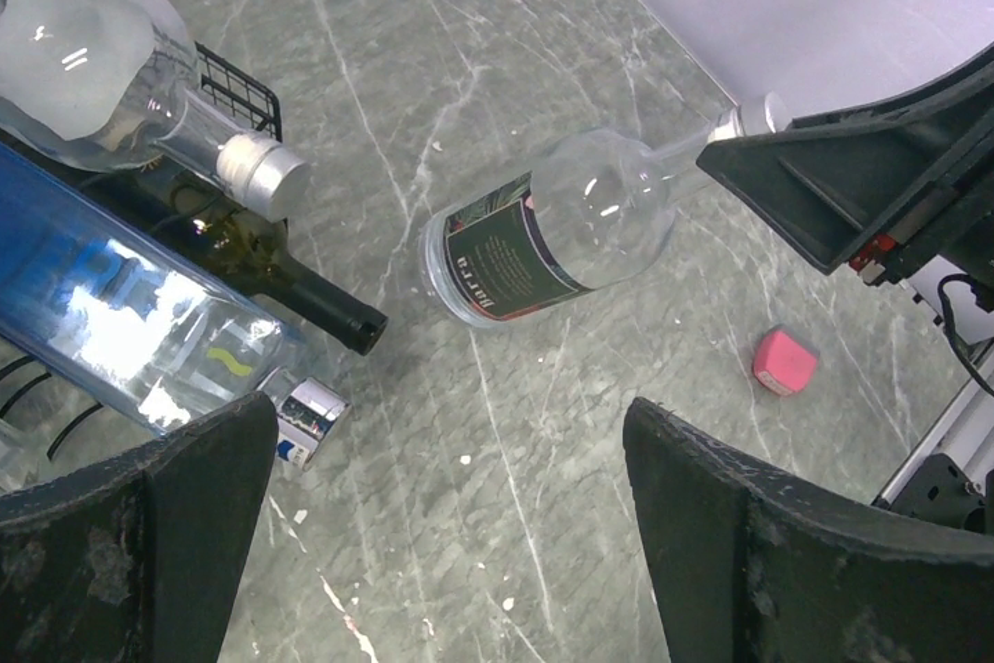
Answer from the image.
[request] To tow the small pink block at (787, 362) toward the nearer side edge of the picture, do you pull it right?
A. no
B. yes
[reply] B.
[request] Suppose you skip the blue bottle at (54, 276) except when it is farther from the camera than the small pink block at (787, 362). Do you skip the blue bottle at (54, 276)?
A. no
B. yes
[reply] B.
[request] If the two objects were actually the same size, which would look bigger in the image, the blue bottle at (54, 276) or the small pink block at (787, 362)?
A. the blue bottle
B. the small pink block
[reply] A.
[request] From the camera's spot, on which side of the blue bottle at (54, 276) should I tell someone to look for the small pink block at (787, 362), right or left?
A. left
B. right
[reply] B.
